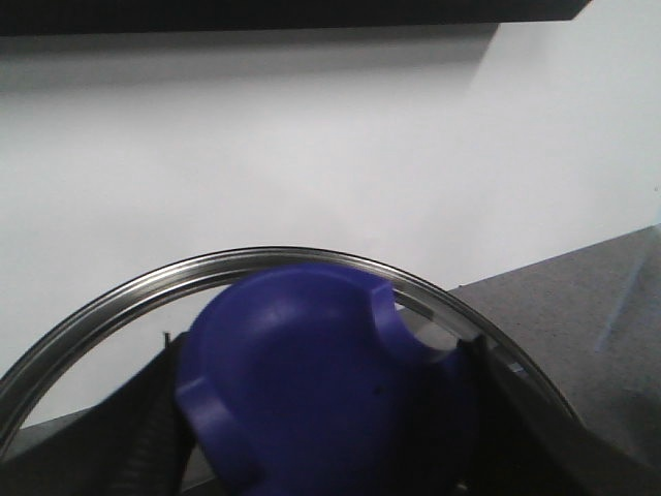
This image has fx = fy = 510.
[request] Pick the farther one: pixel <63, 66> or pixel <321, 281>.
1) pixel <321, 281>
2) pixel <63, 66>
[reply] 2
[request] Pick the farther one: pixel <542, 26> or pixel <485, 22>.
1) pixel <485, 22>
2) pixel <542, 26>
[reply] 2
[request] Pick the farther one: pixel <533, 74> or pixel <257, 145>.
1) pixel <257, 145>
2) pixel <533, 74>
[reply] 2
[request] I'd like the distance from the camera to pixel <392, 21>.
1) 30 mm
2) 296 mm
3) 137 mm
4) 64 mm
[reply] 2
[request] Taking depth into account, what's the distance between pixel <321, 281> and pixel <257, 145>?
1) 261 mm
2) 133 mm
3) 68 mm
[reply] 1
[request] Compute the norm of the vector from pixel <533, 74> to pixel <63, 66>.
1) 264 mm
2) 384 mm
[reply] 2
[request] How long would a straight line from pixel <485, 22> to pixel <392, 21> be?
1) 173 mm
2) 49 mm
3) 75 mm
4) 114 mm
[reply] 3
